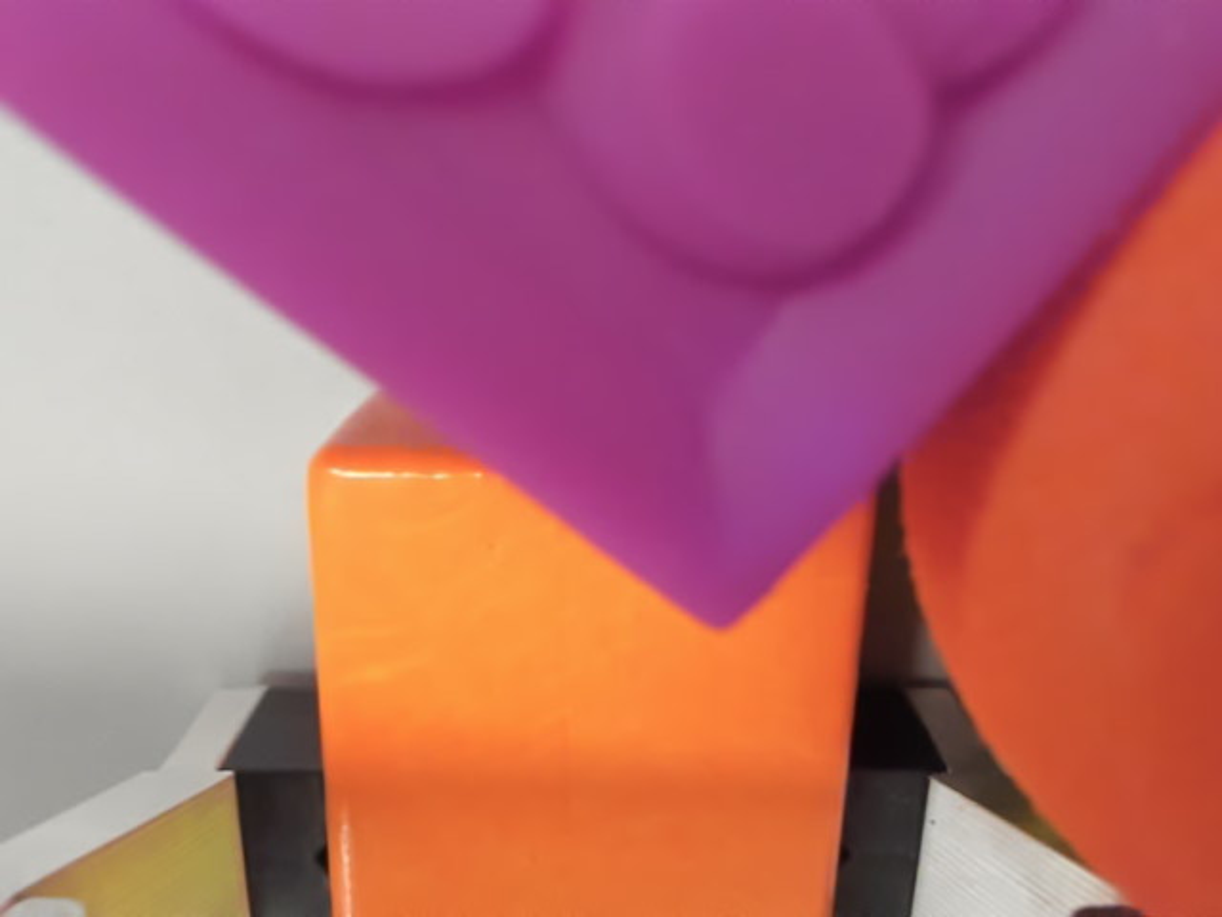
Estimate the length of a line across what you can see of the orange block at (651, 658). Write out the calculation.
Actual size ≈ 4.2 cm
Endpoints: (317, 658), (856, 658)
Apparent size = 856 - 317 = 539 px
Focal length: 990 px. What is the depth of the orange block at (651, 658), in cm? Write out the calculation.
Distance = focal length × actual size / apparent size = 990 × 4.2 / 539 = 7.7 cm
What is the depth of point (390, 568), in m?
0.075
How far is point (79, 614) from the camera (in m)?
0.101
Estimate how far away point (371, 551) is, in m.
0.074
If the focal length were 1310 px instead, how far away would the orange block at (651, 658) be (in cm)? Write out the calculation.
Distance = focal length × actual size / apparent size = 1310 × 4.2 / 539 = 10.2 cm
